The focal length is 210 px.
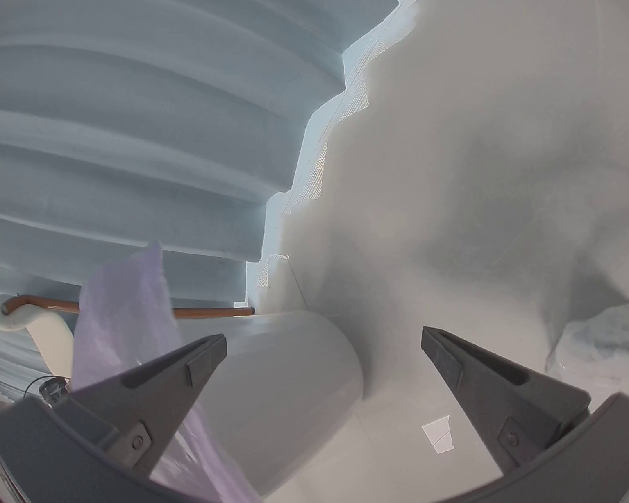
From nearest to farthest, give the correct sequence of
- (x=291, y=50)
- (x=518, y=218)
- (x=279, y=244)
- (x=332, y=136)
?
(x=518, y=218)
(x=291, y=50)
(x=332, y=136)
(x=279, y=244)

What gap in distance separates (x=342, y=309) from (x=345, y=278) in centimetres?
5.0

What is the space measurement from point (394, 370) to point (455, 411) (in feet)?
0.29

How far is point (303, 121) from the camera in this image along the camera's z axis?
41.2 centimetres

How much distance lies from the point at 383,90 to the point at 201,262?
2.070 feet

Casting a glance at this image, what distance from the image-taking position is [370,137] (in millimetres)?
326

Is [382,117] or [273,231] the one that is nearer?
[382,117]

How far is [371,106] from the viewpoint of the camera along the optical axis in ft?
1.08

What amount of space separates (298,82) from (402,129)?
0.22 metres

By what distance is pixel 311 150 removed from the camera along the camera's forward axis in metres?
0.48

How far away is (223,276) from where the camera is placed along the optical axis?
636 millimetres

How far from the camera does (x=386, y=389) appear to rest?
24.5 centimetres

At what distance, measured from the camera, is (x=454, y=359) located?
0.07m

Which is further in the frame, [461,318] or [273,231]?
[273,231]

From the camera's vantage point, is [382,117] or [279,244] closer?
[382,117]

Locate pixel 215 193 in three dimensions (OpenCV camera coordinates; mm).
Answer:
(-236, -134, 466)

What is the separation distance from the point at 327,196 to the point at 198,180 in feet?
0.92

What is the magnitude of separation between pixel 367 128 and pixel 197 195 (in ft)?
1.32

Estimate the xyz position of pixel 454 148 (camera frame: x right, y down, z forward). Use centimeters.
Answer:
(16.6, -12.0, 20.3)

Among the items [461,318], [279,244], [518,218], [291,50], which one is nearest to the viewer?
[518,218]

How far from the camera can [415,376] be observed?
0.709ft

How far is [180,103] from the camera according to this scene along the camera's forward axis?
0.30 metres

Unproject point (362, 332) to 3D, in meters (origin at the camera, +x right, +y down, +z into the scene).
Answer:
(0.068, 0.118, 0.295)
